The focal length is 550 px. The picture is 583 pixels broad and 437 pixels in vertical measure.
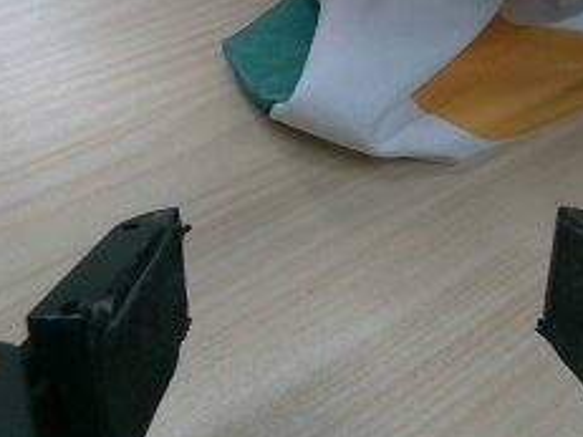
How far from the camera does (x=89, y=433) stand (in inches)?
2.74

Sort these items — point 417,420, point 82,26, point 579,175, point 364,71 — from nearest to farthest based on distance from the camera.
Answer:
point 417,420 < point 364,71 < point 579,175 < point 82,26

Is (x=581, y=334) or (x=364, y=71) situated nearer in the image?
(x=581, y=334)

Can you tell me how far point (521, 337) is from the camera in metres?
0.151

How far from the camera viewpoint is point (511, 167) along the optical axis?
190 millimetres

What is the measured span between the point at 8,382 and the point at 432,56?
0.146 m

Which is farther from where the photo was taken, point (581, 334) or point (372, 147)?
point (372, 147)

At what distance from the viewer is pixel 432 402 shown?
0.140 m

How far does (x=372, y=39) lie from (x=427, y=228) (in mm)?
62

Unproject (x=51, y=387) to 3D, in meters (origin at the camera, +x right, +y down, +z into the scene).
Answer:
(-0.029, 0.020, 0.068)

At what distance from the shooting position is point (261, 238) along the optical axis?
0.555 ft

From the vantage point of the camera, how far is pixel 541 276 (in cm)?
16.3

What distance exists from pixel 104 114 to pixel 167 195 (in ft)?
0.150

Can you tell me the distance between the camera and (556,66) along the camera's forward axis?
0.198 m

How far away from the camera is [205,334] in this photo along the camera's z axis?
5.89 inches

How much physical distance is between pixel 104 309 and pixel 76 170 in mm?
127

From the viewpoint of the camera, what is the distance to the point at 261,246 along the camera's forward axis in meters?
0.167

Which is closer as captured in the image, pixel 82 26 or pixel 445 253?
pixel 445 253

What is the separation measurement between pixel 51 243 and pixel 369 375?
0.100m

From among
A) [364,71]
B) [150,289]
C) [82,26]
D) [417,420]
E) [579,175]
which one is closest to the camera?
[150,289]

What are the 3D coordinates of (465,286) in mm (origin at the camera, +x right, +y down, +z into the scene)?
(52, 20, 161)

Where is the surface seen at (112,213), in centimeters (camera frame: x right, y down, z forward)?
(-5.5, -0.2, 17.3)

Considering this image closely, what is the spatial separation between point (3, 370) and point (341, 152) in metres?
0.142
